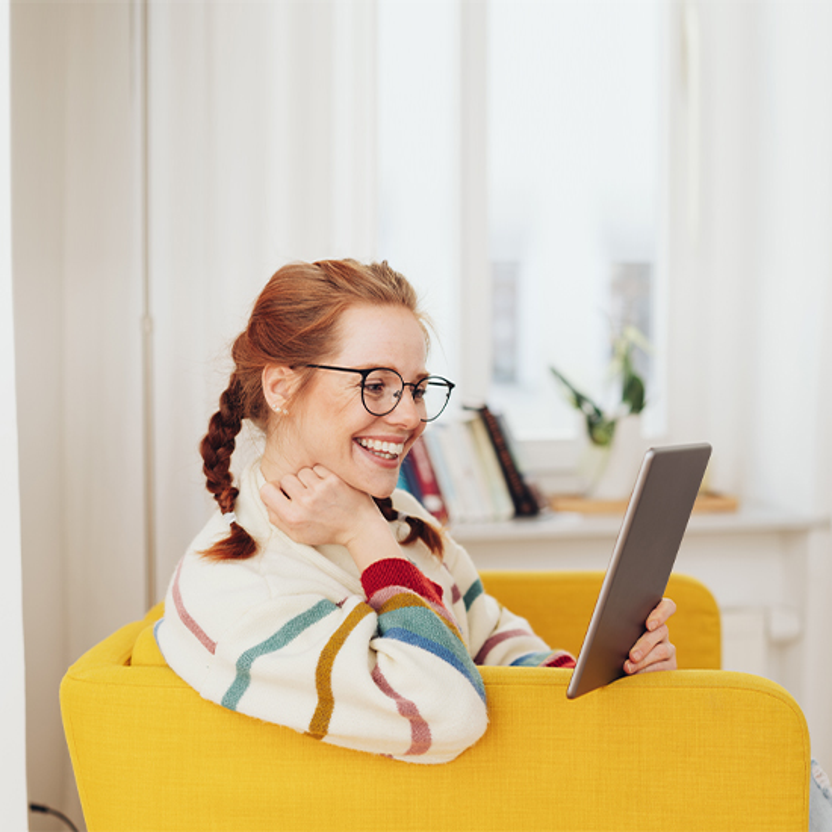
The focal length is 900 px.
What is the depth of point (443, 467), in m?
2.061
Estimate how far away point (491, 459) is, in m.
2.100
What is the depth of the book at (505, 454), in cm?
210.2
